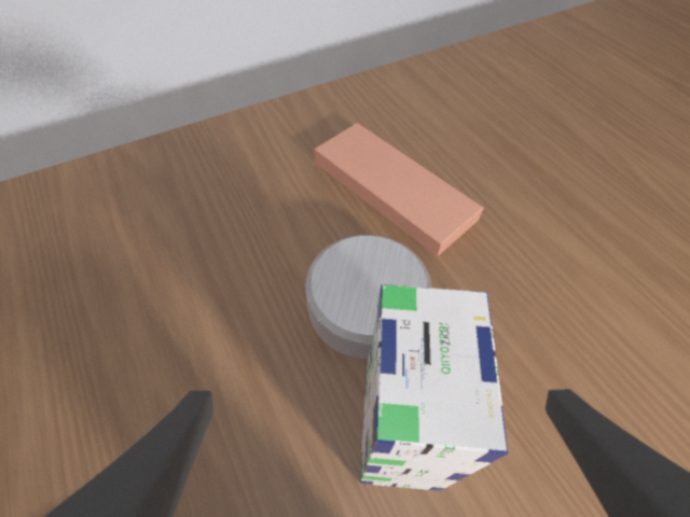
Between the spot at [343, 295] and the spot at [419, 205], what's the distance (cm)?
11.5

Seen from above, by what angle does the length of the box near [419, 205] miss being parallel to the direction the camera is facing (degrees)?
45

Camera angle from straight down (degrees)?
34

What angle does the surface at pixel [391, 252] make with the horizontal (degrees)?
0

